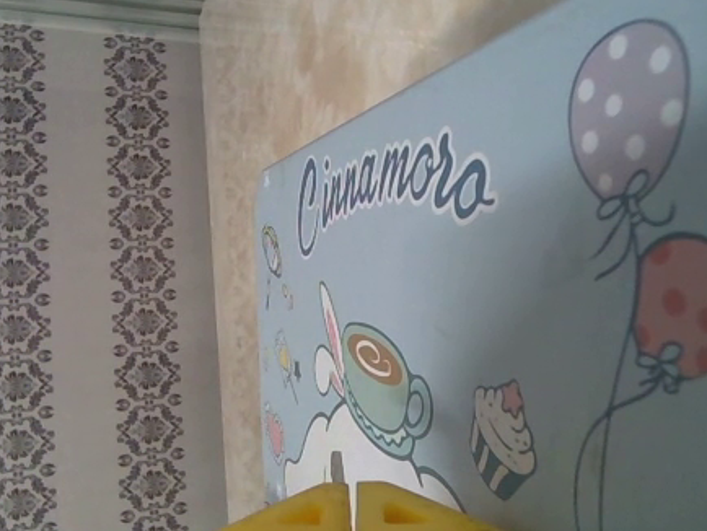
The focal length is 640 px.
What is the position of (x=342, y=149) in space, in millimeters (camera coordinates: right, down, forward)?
(-2, -24, 133)

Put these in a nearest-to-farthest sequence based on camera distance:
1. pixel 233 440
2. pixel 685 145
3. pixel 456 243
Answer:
pixel 685 145
pixel 456 243
pixel 233 440

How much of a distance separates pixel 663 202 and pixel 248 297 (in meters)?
0.50

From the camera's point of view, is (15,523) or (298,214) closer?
(298,214)

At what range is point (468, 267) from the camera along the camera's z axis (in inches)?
3.64

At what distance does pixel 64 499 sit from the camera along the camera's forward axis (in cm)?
66.0

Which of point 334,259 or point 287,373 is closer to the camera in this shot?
point 334,259

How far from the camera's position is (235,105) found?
0.57 m

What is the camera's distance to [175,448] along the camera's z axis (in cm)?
70.7

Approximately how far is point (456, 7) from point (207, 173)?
51.2 cm

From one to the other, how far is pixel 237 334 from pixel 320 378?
45.9 centimetres

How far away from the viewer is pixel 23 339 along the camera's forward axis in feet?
2.19

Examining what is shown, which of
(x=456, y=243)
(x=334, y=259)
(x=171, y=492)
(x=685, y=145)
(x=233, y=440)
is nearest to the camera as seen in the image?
(x=685, y=145)

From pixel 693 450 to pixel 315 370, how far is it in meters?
0.10

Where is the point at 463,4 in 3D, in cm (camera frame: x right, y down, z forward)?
(3.9, -9.2, 22.6)

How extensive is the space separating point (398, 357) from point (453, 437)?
0.02 m

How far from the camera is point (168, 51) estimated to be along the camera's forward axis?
2.528 feet

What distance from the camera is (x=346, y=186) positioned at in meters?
0.13

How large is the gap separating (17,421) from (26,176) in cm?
26.0

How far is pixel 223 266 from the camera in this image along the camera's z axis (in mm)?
643

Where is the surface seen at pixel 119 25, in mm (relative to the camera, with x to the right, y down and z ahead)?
(-272, -280, 744)

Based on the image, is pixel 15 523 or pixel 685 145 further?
pixel 15 523

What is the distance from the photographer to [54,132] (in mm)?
710
